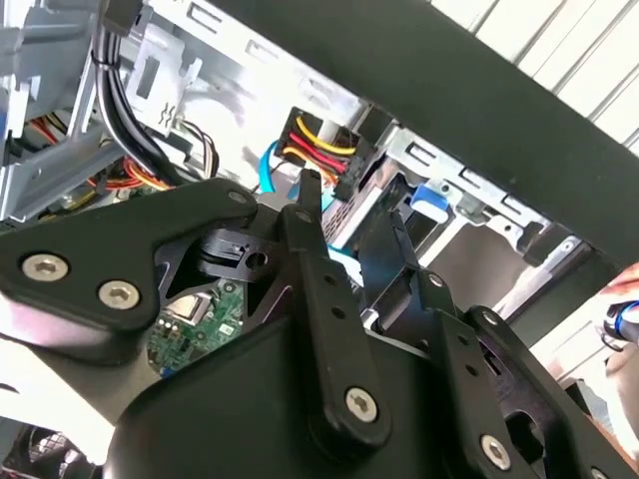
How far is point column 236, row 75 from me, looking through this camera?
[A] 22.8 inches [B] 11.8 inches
[B] 11.8 inches
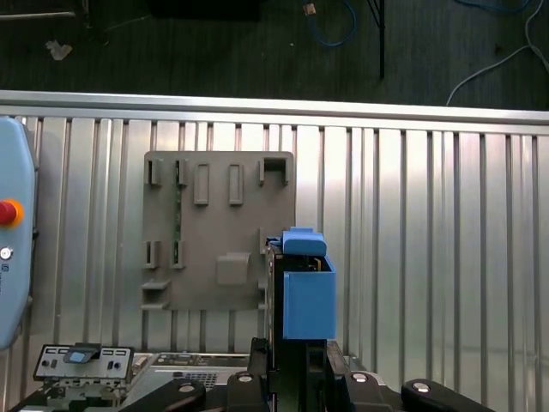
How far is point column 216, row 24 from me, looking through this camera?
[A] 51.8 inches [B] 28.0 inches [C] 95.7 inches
[A] 51.8 inches
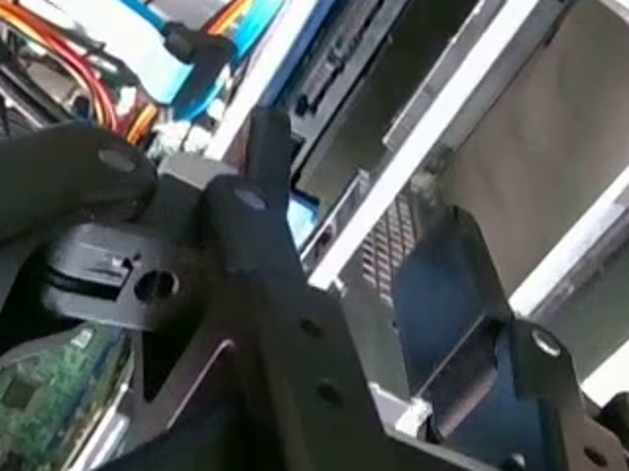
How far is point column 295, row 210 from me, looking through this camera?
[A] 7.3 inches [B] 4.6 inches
[A] 7.3 inches
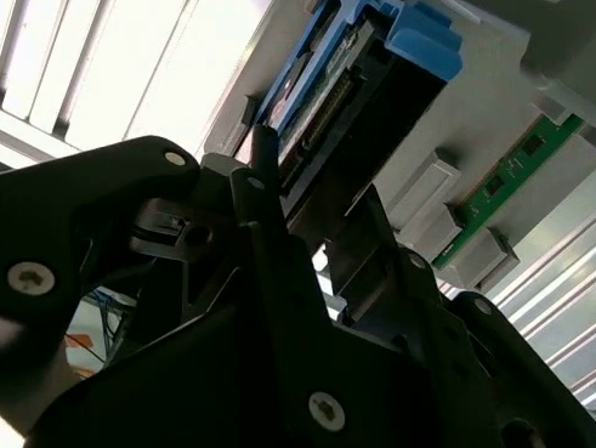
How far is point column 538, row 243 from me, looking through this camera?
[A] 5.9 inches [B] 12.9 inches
[B] 12.9 inches
